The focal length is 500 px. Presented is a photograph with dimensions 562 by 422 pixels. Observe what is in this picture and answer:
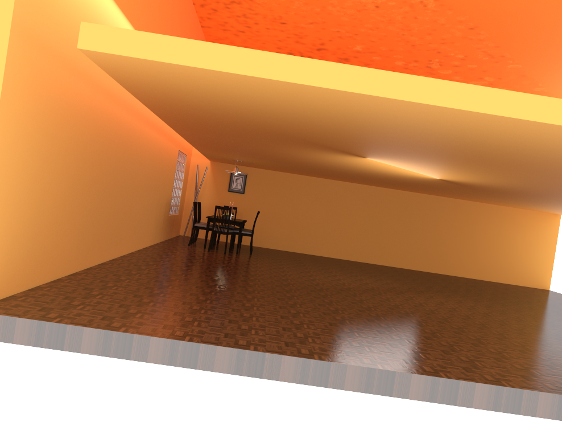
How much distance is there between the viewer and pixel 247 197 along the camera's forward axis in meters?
11.2

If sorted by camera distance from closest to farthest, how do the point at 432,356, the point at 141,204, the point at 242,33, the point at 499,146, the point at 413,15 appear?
the point at 432,356 → the point at 499,146 → the point at 141,204 → the point at 413,15 → the point at 242,33

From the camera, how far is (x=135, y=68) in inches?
135

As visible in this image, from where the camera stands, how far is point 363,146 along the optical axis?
5.44 metres

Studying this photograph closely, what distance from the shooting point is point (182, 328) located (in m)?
3.47

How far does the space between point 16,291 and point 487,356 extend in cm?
366

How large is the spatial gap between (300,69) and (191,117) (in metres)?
2.29

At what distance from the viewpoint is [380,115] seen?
376cm

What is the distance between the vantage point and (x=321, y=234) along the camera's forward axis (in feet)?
36.8

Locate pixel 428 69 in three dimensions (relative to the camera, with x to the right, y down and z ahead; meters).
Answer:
(3.03, -2.91, 10.38)

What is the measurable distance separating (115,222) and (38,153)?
7.76 feet

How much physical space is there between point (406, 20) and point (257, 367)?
6.72 meters

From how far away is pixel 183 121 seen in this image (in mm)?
5633

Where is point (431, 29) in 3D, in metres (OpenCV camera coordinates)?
(2.47, -2.98, 8.31)

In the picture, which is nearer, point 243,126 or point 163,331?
point 163,331

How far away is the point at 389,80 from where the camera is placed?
10.5 ft

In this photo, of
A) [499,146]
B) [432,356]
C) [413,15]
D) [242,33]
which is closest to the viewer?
[432,356]

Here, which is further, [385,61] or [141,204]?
[385,61]

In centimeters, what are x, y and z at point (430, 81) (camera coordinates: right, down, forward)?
(95, -82, 322)

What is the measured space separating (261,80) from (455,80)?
28.8ft

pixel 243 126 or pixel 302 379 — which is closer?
pixel 302 379

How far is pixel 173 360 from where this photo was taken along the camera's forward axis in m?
3.18

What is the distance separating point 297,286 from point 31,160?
351 centimetres
